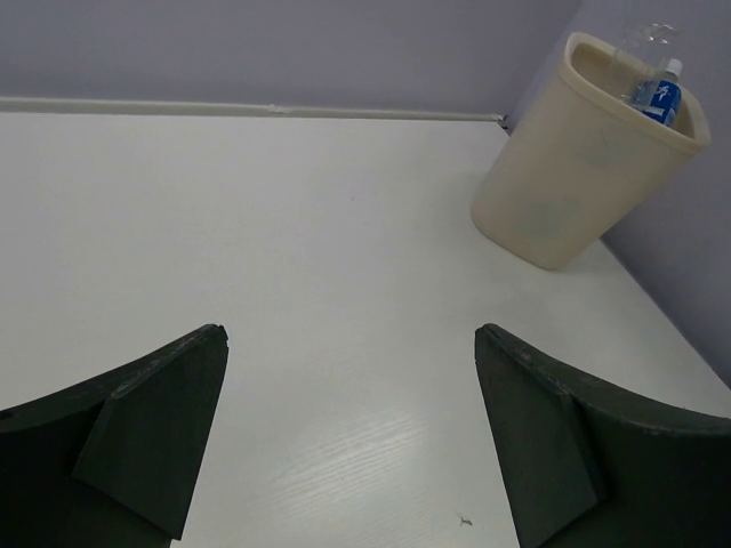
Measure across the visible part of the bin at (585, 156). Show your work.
True size ~ 18.6 cm
Edges: (520, 123), (645, 198)
Size in the image = sqrt((645 - 520)**2 + (198 - 123)**2) = 146 px
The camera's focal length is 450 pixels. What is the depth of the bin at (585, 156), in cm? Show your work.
Depth = focal length * true size / size in the image = 450 * 18.6 / 146 = 57.3 cm
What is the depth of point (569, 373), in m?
0.096
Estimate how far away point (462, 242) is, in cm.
66.5
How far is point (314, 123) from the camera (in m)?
0.727
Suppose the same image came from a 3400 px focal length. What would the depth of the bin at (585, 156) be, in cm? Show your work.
Depth = focal length * true size / size in the image = 3400 * 18.6 / 146 = 433.2 cm
